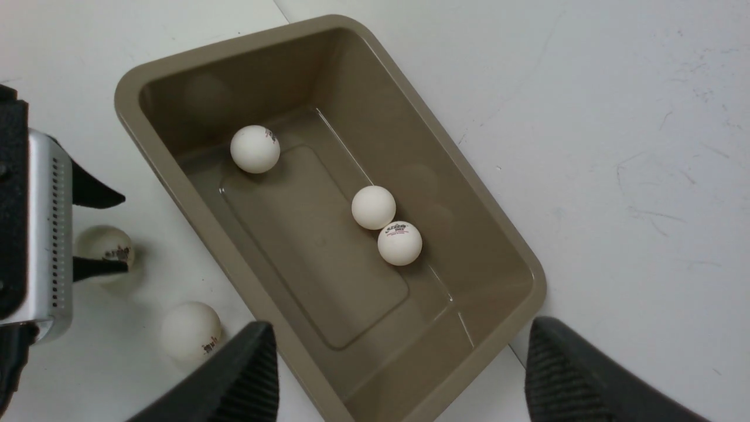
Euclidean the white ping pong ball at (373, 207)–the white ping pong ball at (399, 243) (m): 0.04
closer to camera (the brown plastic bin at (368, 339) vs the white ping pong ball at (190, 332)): white ping pong ball
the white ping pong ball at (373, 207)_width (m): 0.04
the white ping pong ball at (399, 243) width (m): 0.04
